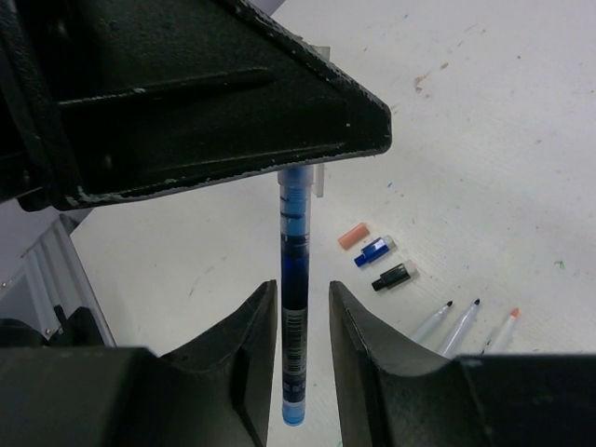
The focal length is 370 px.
the point at (154, 247) z distance from camera (mm): 473
shallower of the point at (506, 330) and the point at (166, 159): point at (166, 159)
depth to the point at (428, 278) (mm): 316
